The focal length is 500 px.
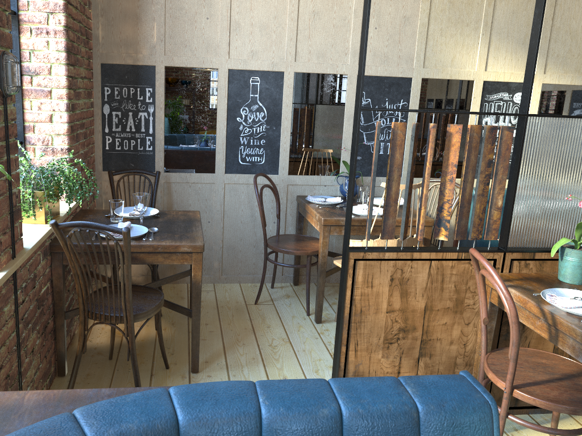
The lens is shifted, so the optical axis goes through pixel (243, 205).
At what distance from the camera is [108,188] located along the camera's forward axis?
371cm

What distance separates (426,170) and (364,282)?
54 cm

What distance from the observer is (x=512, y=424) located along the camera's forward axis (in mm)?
2341

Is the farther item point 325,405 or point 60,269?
point 60,269

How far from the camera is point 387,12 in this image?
3674 millimetres

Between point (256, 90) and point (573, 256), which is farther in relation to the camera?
point (256, 90)

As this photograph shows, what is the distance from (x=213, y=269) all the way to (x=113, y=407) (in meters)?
2.92

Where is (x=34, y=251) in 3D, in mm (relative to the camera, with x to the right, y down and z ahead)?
(-907, 200, 2173)

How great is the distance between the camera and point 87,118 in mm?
3321

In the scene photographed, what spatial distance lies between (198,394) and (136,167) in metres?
2.81

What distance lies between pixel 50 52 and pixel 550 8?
11.8ft

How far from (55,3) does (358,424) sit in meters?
2.57

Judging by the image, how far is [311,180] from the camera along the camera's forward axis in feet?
12.7

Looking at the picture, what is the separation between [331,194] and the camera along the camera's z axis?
12.9 ft

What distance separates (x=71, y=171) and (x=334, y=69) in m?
2.13

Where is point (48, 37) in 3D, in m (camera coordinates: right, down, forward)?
(-1.06, -0.91, 2.71)

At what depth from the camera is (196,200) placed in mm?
3805

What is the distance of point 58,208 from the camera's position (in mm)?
2546

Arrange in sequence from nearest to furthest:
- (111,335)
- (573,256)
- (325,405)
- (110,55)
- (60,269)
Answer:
(325,405)
(573,256)
(60,269)
(111,335)
(110,55)

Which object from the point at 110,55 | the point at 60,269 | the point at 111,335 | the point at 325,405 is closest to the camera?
the point at 325,405

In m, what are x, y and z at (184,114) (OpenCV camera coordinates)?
(-0.43, -0.66, 3.66)

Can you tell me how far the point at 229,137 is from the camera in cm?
373

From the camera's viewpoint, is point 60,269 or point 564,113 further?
point 564,113
